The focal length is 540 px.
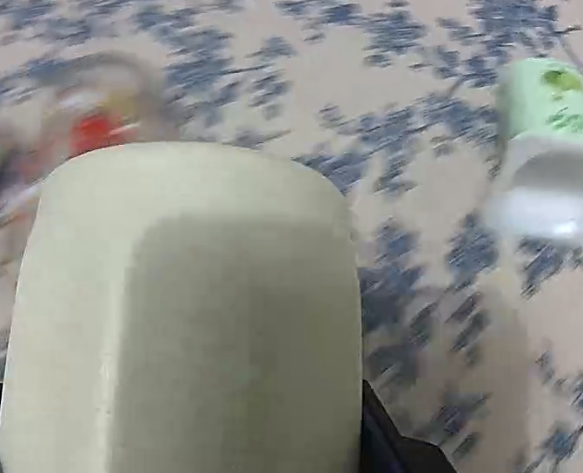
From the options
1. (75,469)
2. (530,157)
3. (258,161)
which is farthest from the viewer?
(530,157)

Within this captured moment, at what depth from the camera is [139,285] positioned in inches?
3.24

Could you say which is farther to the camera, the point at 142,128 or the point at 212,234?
the point at 142,128

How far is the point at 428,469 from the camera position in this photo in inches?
3.24

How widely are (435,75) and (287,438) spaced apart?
9.16 inches

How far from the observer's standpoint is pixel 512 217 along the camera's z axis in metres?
0.222

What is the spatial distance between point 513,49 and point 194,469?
0.285 m

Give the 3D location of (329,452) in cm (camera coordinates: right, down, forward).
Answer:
(0.8, 3.7, 8.8)

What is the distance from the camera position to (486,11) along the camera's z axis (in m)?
0.289

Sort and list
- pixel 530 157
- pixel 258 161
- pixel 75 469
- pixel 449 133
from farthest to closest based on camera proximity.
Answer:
1. pixel 449 133
2. pixel 530 157
3. pixel 258 161
4. pixel 75 469

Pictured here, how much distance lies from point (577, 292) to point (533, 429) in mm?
64

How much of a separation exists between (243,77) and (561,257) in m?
0.181

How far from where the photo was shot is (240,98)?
0.873ft

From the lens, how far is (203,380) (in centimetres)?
7.9

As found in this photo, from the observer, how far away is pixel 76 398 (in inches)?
2.99

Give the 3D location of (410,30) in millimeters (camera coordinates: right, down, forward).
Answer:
(71, -114, 282)

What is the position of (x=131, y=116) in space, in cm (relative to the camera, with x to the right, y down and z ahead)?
(-6.3, -4.9, 20.4)

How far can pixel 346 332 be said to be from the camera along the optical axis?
3.89 inches

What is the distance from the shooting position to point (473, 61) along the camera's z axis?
272 mm

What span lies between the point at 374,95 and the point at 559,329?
0.466ft

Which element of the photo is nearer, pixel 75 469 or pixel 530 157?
pixel 75 469

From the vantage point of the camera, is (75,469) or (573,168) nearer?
(75,469)

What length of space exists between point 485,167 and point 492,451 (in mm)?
127
